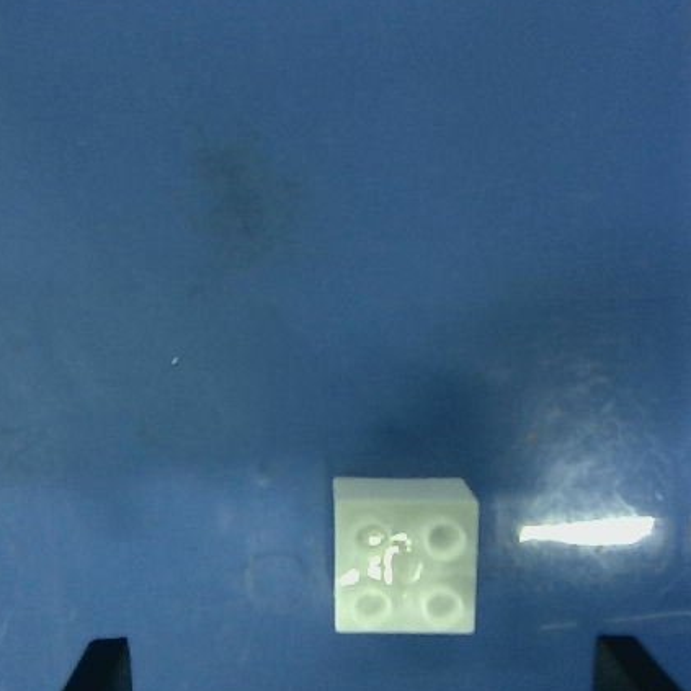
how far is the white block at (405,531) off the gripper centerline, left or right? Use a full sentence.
To be in line with the white block at (405,531), the fingertips should slide 10mm to the right.
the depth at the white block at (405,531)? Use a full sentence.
Measured from the camera, the white block at (405,531) is 169mm away.
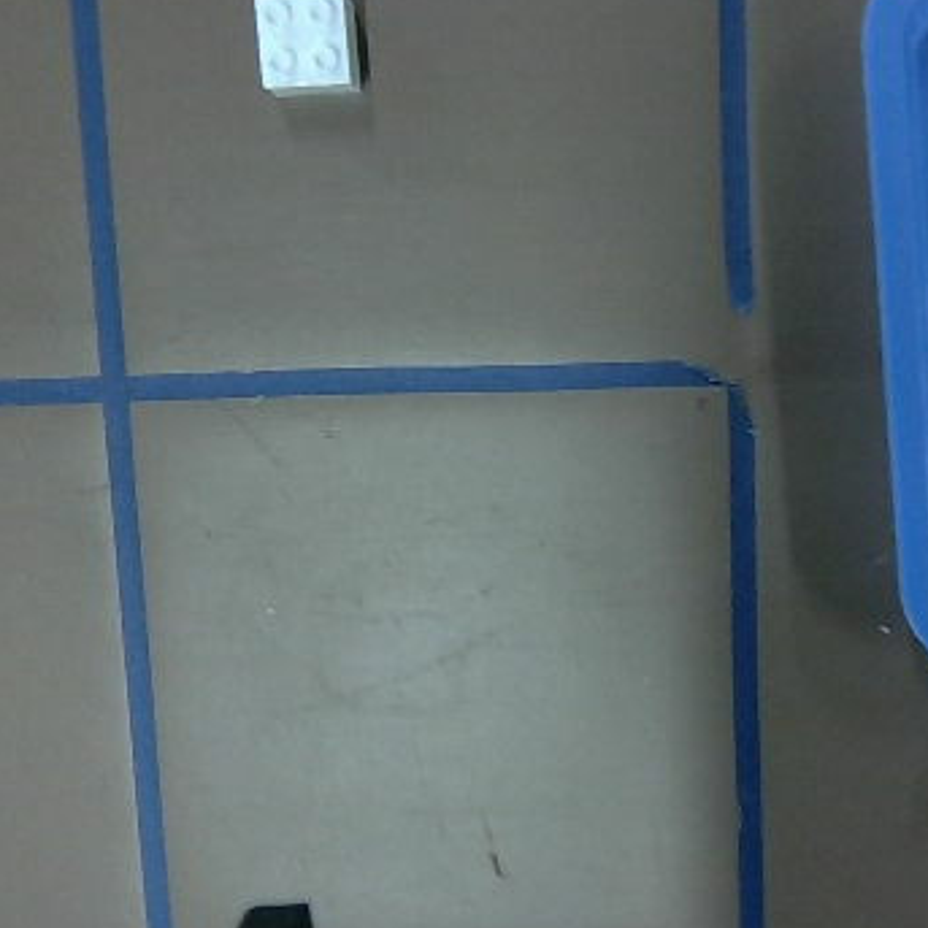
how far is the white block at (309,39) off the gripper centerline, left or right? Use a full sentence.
To be in line with the white block at (309,39), the fingertips should slide 122mm to the left.
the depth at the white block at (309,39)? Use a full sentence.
Measured from the camera, the white block at (309,39) is 451mm away.
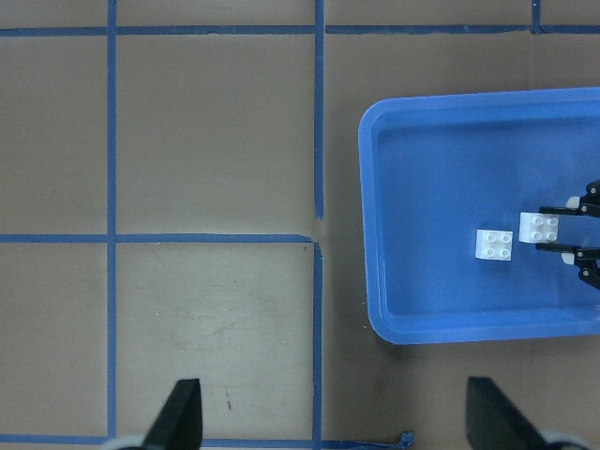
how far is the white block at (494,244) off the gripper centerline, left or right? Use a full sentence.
To be in line with the white block at (494,244), the fingertips should slide 196mm to the right.
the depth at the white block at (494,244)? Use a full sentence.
Measured from the camera, the white block at (494,244) is 478mm away.
